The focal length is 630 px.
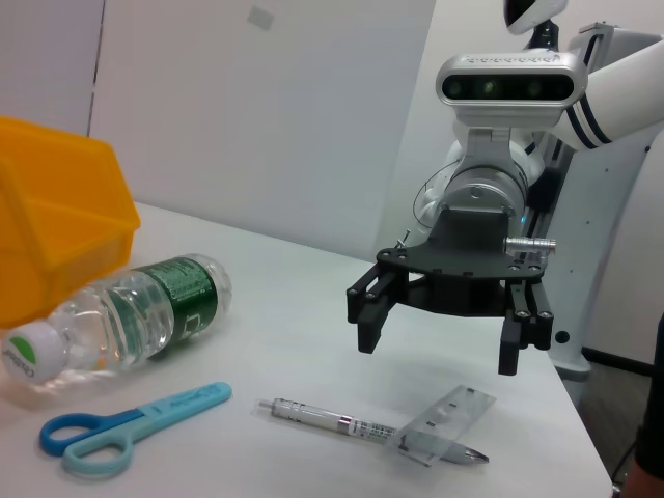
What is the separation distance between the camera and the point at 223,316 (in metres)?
0.487

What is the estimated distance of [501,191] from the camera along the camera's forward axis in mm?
399

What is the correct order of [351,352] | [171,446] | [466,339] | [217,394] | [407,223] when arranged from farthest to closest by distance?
[407,223], [466,339], [351,352], [217,394], [171,446]

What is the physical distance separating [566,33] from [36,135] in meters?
2.394

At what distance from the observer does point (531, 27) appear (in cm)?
211.1

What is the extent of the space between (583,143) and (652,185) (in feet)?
7.873

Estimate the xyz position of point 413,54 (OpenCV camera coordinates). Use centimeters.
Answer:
(10.9, -24.4, 78.5)

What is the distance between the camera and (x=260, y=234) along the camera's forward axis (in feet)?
2.709

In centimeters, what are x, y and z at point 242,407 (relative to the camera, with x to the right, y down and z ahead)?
(-5.2, 9.8, 40.0)

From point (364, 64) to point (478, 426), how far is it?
1.642ft

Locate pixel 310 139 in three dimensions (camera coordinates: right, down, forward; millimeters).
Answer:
(-19, -146, 821)

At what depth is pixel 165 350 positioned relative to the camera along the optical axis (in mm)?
453

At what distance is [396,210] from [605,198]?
81.8 centimetres

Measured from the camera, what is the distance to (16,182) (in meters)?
0.387

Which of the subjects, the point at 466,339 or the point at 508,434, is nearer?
the point at 508,434

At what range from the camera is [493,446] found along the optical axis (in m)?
0.424

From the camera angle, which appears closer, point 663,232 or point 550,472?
point 550,472

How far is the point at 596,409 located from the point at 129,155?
219.0cm

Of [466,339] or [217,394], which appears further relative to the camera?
[466,339]

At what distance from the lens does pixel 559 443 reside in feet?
1.478

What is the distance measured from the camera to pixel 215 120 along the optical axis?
2.719ft

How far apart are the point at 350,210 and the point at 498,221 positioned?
0.473 meters

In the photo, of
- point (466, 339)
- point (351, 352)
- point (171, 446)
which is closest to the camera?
point (171, 446)
